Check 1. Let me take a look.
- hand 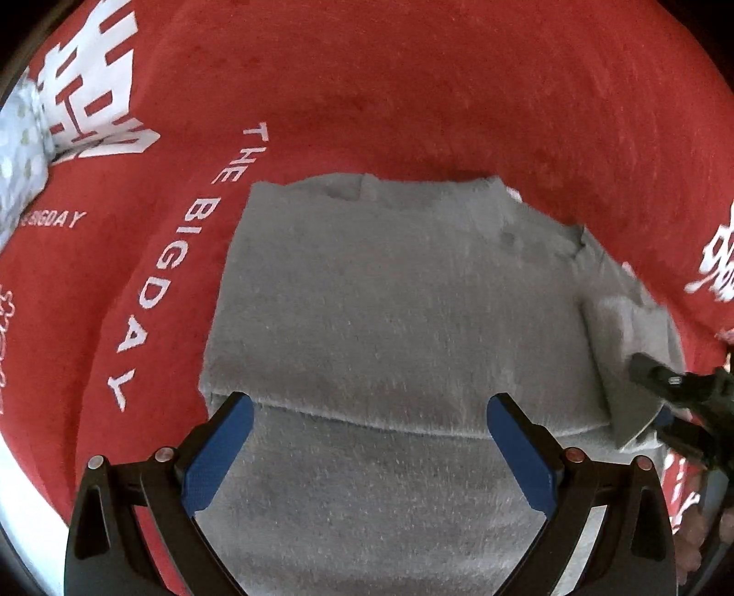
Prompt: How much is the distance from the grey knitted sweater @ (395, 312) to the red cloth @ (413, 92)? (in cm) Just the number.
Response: 16.4

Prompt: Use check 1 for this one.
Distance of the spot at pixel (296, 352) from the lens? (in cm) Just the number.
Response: 14.8

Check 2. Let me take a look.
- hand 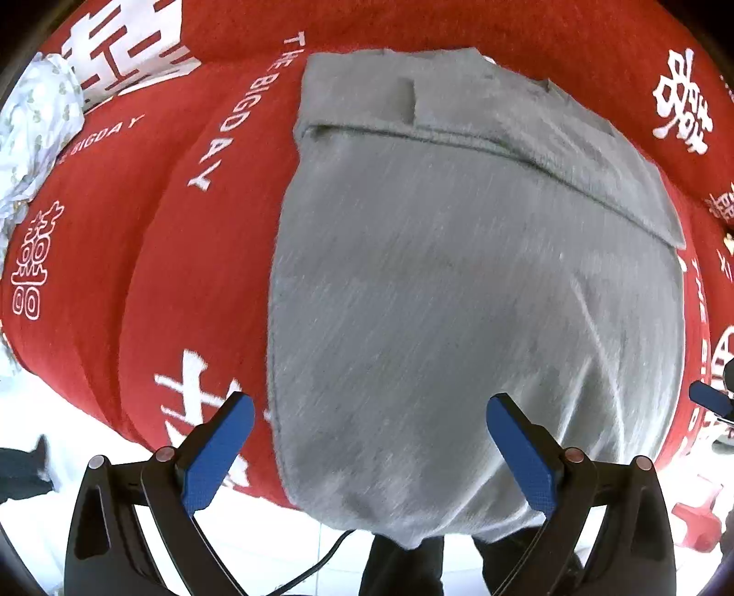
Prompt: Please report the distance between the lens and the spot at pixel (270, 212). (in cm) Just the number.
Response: 19.1

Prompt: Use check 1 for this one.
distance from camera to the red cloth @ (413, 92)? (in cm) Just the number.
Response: 16.1

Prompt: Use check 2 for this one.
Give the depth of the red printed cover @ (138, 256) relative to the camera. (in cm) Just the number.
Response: 21.0

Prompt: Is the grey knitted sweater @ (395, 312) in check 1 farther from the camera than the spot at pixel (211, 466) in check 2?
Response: Yes

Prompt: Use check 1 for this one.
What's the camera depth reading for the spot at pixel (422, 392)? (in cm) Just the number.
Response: 14.8

